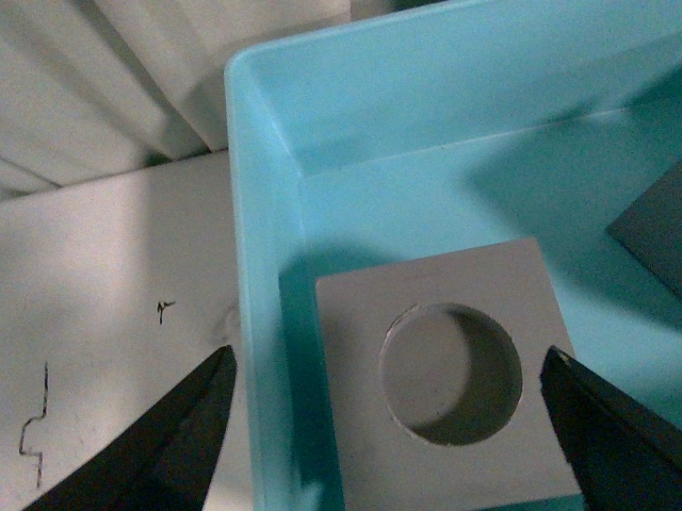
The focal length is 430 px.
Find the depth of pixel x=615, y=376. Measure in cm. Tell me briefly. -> 22.0 centimeters or so.
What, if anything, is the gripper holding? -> Nothing visible
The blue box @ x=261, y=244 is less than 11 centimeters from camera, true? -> no
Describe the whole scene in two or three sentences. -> A light blue, open-topped bin sits on a pale surface with dark markings, in front of a light, ridged backdrop. Inside the bin is a grey block with a round recess in its top, and part of another dark grey object shows at the right edge. Two dark, blurry gripper fingers reach in from the lower corners.
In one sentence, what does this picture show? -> A close view from above of a light blue bin containing a grey block with a circular recess, with two dark gripper fingers in the foreground and part of a second grey object at the right.
